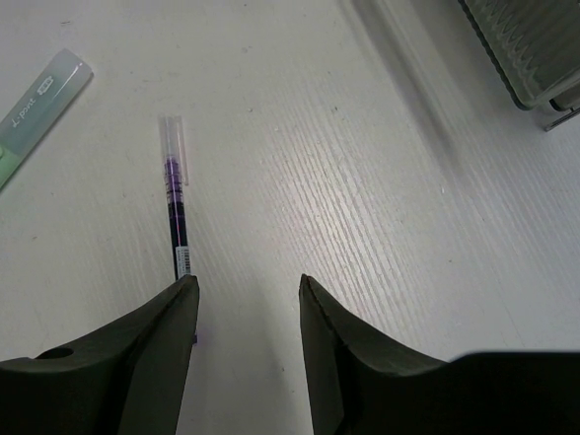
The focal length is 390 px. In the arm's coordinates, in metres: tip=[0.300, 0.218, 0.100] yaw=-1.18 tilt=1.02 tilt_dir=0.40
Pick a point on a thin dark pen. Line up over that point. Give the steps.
Thin dark pen: pixel (175, 212)
Going straight down, the gripper lands at: (256, 288)
Error right in the image ≈ -0.050 m
Error up in the image ≈ 0.044 m
Image right, in the arm's axes = (cos(yaw), sin(yaw)) = (cos(-1.18), sin(-1.18)) = (0.381, -0.925)
Image up, in the arm's axes = (-sin(yaw), cos(yaw)) = (0.925, 0.381)
Move = error right × image right + error up × image up = -0.050 × (0.381, -0.925) + 0.044 × (0.925, 0.381) = (0.022, 0.063) m
Goal = tip + move = (0.300, 0.218) + (0.022, 0.063) = (0.322, 0.281) m
Distance to move = √(0.022² + 0.063²) = 0.067 m
Lined up to begin with (within 0.02 m)? 0.067 ≥ 0.02, so no
